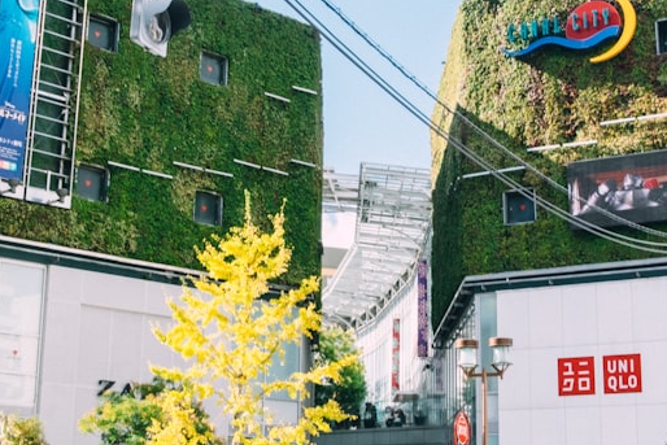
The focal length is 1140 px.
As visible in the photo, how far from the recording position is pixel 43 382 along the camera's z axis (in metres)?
33.5

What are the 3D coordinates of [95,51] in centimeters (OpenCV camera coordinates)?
(-752, -542, 3657)

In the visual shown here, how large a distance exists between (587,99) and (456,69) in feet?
27.1

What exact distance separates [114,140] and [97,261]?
3.90m

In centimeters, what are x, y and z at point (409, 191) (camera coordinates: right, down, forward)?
(355, -145, 5320)

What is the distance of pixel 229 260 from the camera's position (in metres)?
41.3

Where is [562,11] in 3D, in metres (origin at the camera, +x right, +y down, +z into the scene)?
(8.86, -8.18, 43.92)

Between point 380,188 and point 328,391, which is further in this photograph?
point 328,391

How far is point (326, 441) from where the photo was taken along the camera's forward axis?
161ft

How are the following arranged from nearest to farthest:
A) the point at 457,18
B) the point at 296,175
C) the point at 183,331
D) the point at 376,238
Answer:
the point at 183,331, the point at 296,175, the point at 457,18, the point at 376,238

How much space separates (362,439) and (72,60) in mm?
21130

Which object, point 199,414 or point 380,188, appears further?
point 380,188

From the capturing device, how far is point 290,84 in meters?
41.5

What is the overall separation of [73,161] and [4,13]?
15.6 ft

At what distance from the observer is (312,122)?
4185cm

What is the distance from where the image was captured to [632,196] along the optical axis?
1595 inches

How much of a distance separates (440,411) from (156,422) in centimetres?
2247

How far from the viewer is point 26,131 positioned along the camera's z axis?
3445 centimetres

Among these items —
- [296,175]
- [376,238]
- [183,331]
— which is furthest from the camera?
[376,238]

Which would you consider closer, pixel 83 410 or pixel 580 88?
pixel 83 410

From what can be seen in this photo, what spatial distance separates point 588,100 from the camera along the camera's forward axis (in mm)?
42154

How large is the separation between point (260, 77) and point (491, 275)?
11411 millimetres

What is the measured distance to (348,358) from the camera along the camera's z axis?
2684cm
